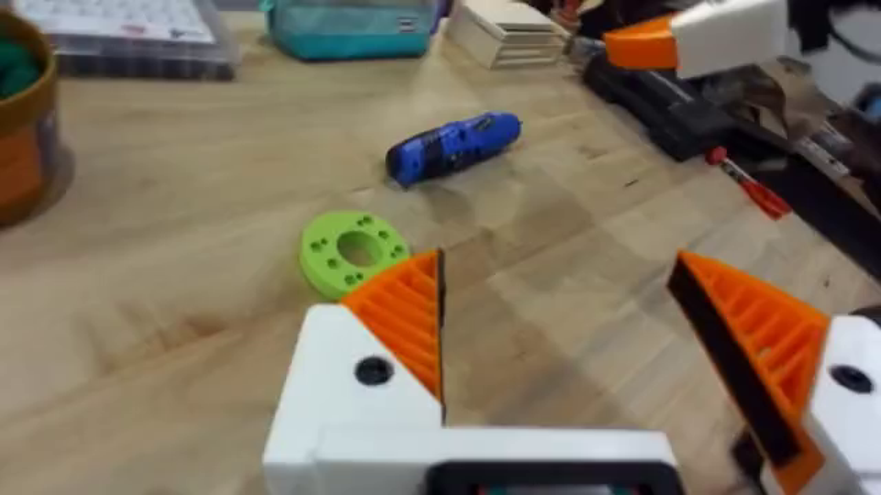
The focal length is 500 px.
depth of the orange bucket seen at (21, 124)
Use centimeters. Measured from the camera, the orange bucket seen at (21, 124) is 27.9 centimeters away.
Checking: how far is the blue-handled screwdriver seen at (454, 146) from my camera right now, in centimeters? The blue-handled screwdriver seen at (454, 146) lies at roughly 52.1 centimeters from the camera.
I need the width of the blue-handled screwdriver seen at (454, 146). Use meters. The span of the blue-handled screwdriver seen at (454, 146) from edge to edge is 0.052 meters.
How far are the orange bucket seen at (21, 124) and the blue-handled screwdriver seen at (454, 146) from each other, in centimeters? The straight-line distance between the orange bucket seen at (21, 124) and the blue-handled screwdriver seen at (454, 146) is 35.1 centimeters.
